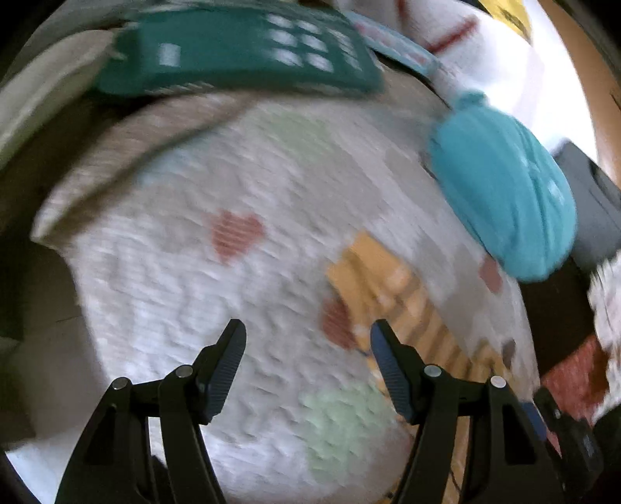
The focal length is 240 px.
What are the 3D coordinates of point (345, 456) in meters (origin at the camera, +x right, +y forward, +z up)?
(0.030, 0.145, -0.161)

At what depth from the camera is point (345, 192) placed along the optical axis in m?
0.233

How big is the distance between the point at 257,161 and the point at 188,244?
0.098 m

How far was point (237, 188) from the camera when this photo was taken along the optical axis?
0.599 ft

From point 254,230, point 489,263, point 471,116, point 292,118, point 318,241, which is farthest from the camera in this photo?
point 489,263

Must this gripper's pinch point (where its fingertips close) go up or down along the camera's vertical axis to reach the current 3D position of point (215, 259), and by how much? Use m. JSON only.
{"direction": "up", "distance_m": 0.035}

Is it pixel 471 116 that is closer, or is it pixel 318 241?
pixel 318 241

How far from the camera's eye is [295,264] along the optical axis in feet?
0.606

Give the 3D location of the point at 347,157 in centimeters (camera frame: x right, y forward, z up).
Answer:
(4.5, 25.2, 11.6)

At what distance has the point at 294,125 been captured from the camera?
0.756 ft

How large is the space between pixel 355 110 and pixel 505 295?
43.0 cm

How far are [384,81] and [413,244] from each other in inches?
10.71

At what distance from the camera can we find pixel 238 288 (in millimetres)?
160

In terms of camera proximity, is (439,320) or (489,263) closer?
(439,320)

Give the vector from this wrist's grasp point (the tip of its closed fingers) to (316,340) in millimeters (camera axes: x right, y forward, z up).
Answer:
(6, 43, -26)

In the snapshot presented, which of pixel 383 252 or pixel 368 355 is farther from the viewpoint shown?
pixel 383 252

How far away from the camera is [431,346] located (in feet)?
0.727

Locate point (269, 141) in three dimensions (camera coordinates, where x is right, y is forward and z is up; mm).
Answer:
(-39, 212, 117)

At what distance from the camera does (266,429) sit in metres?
0.136

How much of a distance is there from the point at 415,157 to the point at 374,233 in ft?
0.646

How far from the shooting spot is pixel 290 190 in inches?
8.02

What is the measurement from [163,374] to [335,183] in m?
0.225

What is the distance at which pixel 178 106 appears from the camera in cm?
16.0

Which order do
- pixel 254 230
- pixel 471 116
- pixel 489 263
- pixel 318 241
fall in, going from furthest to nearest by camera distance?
pixel 489 263 > pixel 471 116 > pixel 318 241 > pixel 254 230

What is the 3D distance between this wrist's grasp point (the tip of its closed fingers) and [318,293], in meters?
0.057

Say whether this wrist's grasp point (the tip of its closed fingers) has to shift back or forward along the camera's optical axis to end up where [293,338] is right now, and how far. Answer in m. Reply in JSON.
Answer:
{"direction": "forward", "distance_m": 0.036}

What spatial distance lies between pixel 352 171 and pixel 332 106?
99 mm
